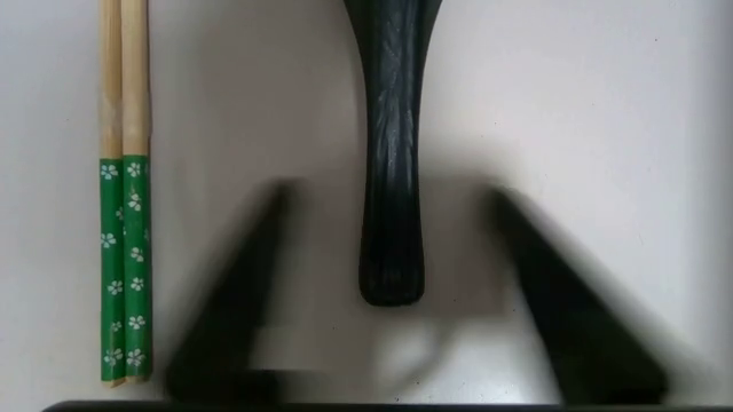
What distance separates the point at <483, 183> from the camera? [cm] Leave out the unit.
12.5

